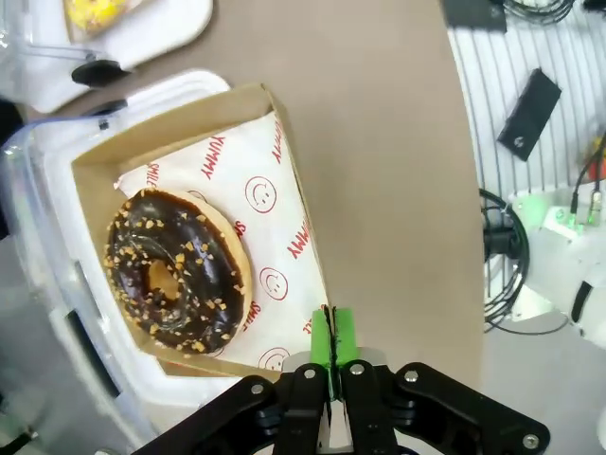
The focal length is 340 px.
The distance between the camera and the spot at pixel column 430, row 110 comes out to 338 mm.
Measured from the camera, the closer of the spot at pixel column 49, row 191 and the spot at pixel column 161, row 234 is the spot at pixel column 161, row 234.
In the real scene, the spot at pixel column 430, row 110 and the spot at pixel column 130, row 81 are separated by 355 mm, point to point.
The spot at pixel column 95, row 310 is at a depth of 452 mm.
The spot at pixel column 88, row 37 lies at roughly 318 mm from the camera.
